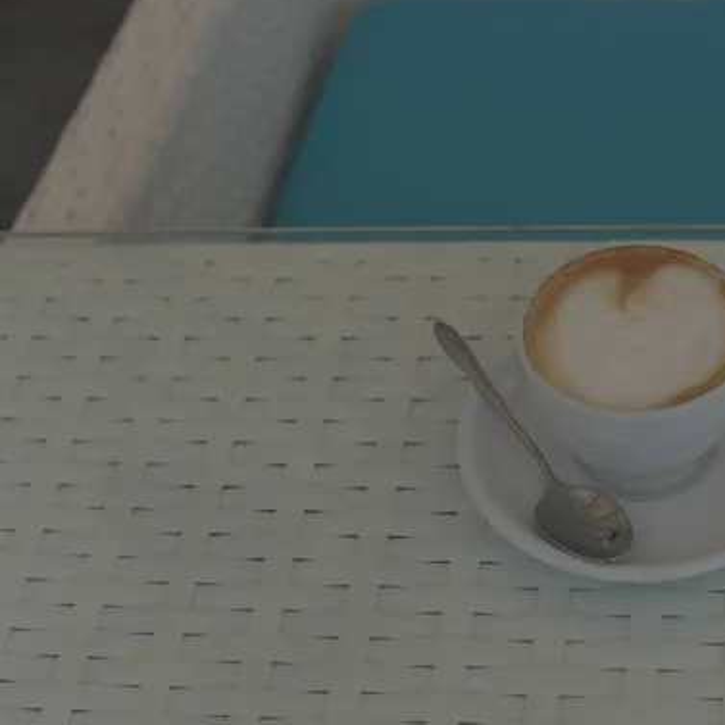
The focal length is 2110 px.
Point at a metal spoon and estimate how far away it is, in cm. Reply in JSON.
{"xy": [558, 500], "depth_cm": 86.3}
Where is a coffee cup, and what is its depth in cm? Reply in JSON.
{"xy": [649, 364], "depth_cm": 84.8}
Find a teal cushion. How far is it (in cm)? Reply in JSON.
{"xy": [650, 114], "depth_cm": 128.4}
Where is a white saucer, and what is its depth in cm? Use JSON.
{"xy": [666, 524], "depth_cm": 87.1}
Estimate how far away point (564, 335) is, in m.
0.863
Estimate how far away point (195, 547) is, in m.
0.880
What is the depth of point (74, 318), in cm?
98.4
